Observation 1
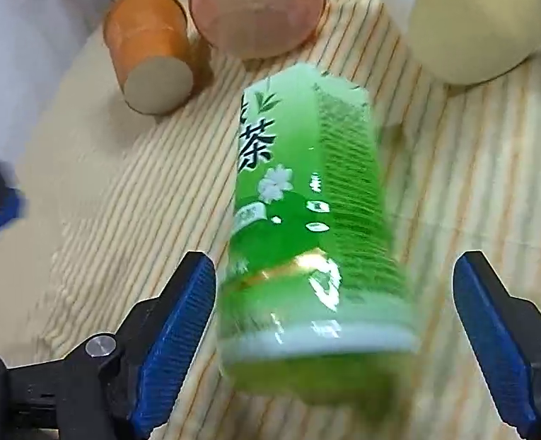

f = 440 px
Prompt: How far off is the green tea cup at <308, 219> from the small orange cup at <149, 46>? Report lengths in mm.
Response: 203

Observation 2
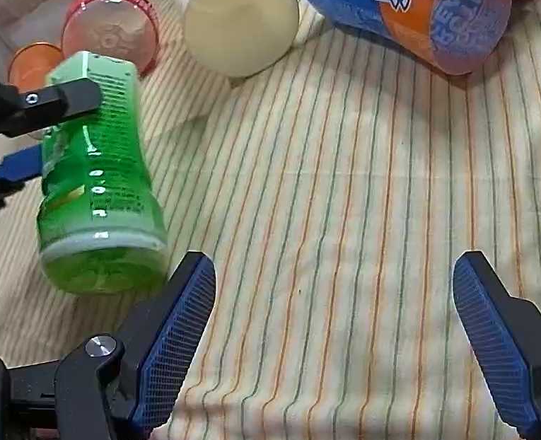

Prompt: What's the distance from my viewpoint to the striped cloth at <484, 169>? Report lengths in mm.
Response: 169

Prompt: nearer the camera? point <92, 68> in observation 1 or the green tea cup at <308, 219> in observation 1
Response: green tea cup at <308, 219> in observation 1

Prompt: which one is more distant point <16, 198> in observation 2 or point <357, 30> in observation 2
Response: point <16, 198> in observation 2

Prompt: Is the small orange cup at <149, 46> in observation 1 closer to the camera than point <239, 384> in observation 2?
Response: nope

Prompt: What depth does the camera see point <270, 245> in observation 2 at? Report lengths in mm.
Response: 205

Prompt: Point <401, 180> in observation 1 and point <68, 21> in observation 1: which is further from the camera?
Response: point <68, 21> in observation 1

